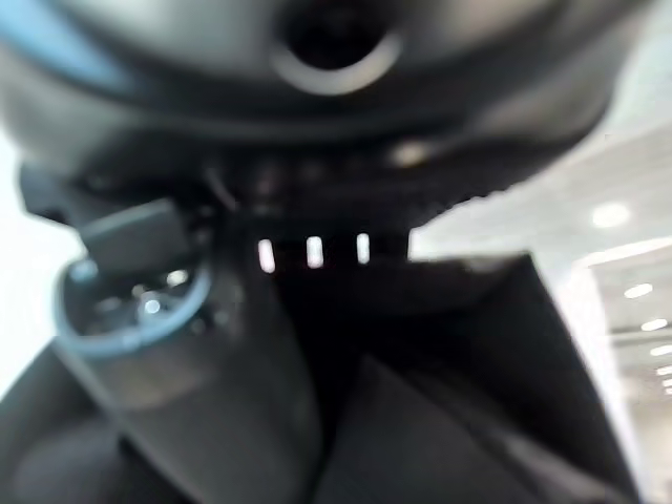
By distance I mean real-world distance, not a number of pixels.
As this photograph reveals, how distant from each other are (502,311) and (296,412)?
0.182 ft

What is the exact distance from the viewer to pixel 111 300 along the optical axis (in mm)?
63

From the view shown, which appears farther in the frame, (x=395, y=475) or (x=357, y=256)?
(x=357, y=256)

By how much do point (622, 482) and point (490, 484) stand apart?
1.15 inches

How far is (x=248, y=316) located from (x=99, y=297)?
29 millimetres

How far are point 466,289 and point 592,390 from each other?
0.122 ft

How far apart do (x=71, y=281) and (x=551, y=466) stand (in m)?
0.104

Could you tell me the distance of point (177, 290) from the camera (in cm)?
6.1

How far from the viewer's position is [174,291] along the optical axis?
61 millimetres

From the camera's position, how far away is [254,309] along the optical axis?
66 mm

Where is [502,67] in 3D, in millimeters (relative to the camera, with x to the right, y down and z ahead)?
(25, -29, 48)

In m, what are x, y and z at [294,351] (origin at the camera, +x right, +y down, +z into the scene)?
(-0.010, 0.021, 0.075)

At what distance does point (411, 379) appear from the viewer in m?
0.072

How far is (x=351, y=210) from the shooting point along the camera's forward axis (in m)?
0.071

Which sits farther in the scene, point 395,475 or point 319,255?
point 319,255

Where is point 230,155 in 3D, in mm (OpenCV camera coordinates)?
(-19, -19, 57)

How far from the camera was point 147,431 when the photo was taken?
0.063 meters

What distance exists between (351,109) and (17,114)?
0.055 meters

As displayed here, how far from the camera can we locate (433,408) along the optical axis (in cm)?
6.8

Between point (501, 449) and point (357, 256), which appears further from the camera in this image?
point (357, 256)

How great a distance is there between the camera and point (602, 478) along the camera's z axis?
0.065 meters
